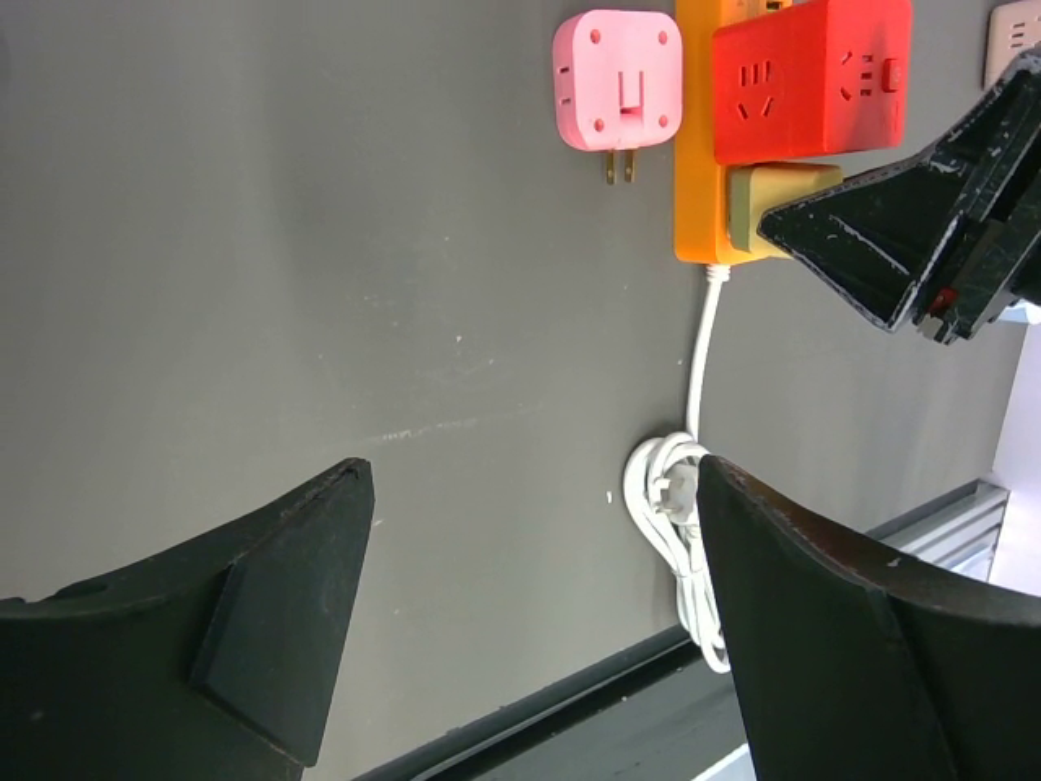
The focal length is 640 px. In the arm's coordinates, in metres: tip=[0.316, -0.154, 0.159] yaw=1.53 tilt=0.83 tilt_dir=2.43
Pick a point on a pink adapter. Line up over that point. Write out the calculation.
Pink adapter: at (615, 57)
Where the gripper would land: (344, 366)
Gap right in the image ≈ 0.124 m
Gap up in the image ≈ 0.128 m
Image right, in the arm's axes = (cos(yaw), sin(yaw)) = (cos(1.53), sin(1.53)) = (0.041, 0.999)
Image up, in the arm's axes = (-sin(yaw), cos(yaw)) = (-0.999, 0.041)
Move = gap right · image right + gap up · image up = 0.124 · (0.041, 0.999) + 0.128 · (-0.999, 0.041) = (-0.123, 0.129) m
New position = tip + move = (0.316, -0.154) + (-0.123, 0.129) = (0.193, -0.025) m
Distance to move = √((-0.123)² + 0.129²) = 0.178 m
Lined up before moving (within 0.02 m)? 0.178 ≥ 0.02, so no
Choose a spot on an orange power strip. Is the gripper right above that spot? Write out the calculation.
Orange power strip: at (703, 239)
Where the gripper would land: (344, 366)
Gap right in the image ≈ 0.187 m
Gap up in the image ≈ 0.049 m
Image right, in the arm's axes = (cos(yaw), sin(yaw)) = (cos(1.53), sin(1.53)) = (0.041, 0.999)
Image up, in the arm's axes = (-sin(yaw), cos(yaw)) = (-0.999, 0.041)
Move = gap right · image right + gap up · image up = 0.187 · (0.041, 0.999) + 0.049 · (-0.999, 0.041) = (-0.041, 0.189) m
New position = tip + move = (0.316, -0.154) + (-0.041, 0.189) = (0.275, 0.035) m
Distance to move = √((-0.041)² + 0.189²) = 0.193 m
Lined up (within 0.02 m)? 0.193 ≥ 0.02, so no
